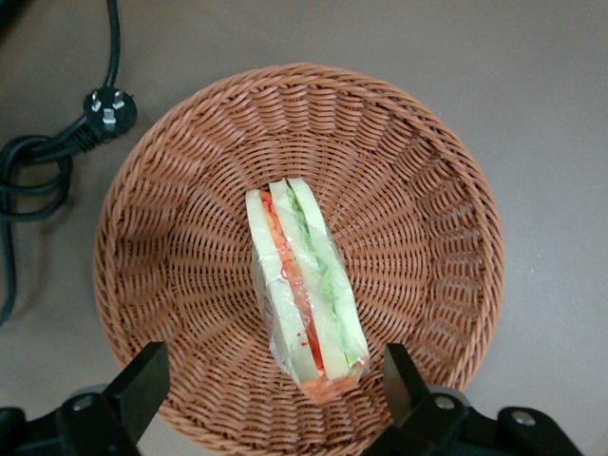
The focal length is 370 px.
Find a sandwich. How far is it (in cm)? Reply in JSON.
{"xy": [309, 311], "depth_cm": 21.5}
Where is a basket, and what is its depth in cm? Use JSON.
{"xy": [402, 192], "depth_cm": 29.9}
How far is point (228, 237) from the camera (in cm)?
29.9
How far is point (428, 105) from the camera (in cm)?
31.1
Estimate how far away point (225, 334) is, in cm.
30.7
